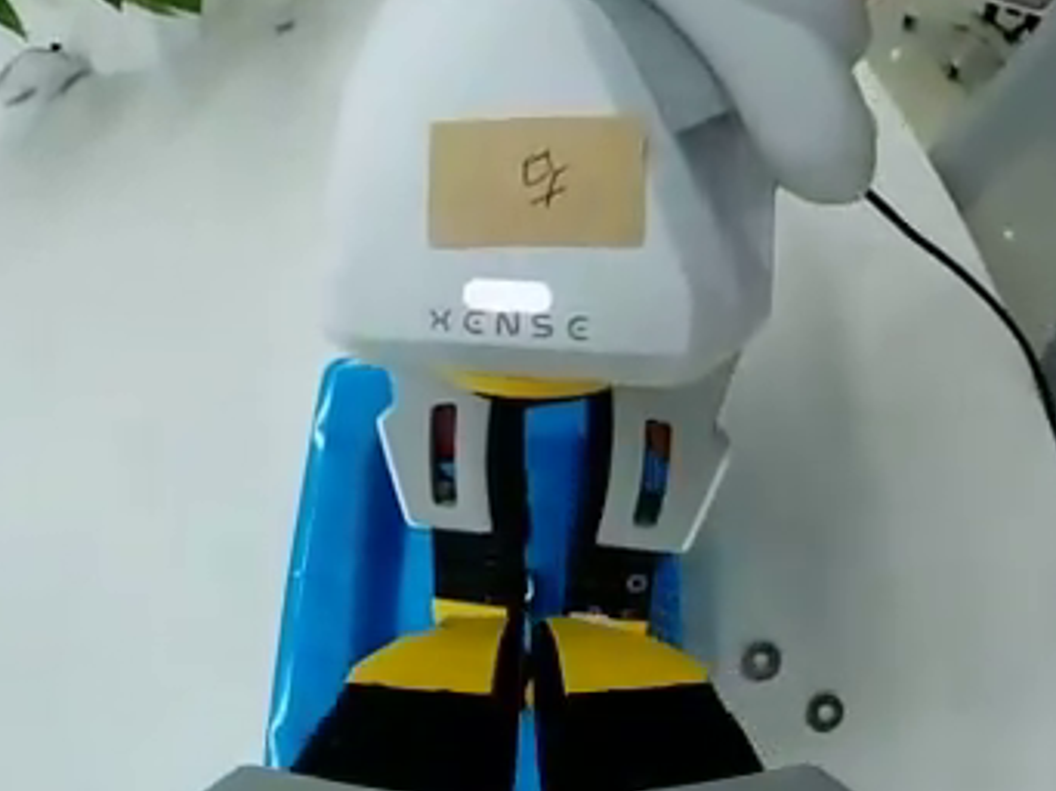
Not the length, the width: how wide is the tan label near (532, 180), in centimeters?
Around 1.5 centimeters
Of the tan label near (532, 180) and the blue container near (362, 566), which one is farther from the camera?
The blue container
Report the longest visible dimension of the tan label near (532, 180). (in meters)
Around 0.025 meters
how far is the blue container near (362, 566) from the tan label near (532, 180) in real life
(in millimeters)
Around 200 millimeters
